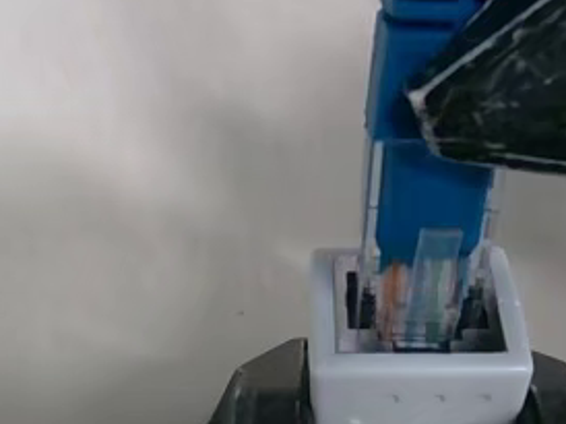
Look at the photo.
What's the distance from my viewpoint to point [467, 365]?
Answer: 7.4 cm
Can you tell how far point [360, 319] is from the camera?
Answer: 8.0 cm
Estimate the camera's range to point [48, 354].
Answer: 10.8 cm
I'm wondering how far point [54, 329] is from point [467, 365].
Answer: 5.9 cm
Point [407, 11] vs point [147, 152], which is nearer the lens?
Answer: point [407, 11]
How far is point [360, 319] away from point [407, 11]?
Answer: 2.9 cm
